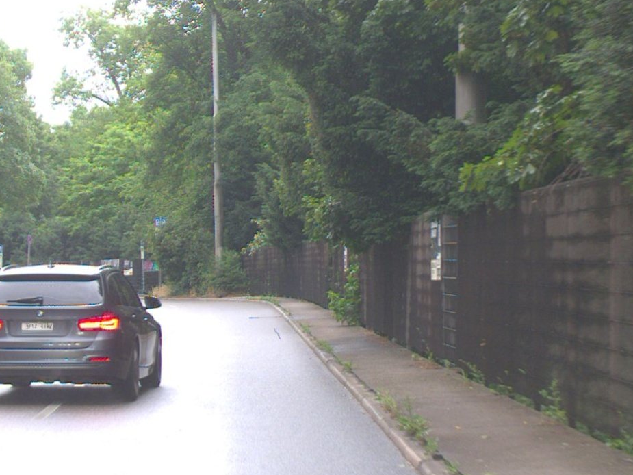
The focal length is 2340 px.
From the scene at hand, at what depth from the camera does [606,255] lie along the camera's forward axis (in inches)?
700

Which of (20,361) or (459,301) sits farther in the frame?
(459,301)

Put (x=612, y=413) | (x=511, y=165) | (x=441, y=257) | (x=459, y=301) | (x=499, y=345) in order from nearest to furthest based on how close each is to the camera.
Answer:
(x=612, y=413) < (x=511, y=165) < (x=499, y=345) < (x=459, y=301) < (x=441, y=257)

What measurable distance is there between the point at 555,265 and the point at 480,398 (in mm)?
2290

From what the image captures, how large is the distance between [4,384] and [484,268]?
18.6 ft

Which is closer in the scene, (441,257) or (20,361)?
(20,361)

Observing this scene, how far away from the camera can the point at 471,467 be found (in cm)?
1532

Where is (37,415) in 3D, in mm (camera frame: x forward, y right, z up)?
(22041, -2638, -1664)

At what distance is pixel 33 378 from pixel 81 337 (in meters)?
0.86

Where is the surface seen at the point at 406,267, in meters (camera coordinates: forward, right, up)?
(39.11, 1.50, -0.49)

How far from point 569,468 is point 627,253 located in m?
2.16

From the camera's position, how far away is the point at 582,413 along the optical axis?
18.7m

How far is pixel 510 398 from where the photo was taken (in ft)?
72.6

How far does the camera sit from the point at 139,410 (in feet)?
75.4

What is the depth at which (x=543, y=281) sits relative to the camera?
70.4 ft

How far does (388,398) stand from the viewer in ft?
77.6

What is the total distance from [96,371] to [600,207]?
23.1 ft

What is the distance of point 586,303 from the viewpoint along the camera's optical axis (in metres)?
18.7

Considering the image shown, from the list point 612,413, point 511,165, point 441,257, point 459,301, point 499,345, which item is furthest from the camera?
point 441,257

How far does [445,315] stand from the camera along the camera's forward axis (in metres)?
31.1

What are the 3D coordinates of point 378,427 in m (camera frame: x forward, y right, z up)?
(20.53, 0.54, -1.65)

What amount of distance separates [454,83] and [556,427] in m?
16.3
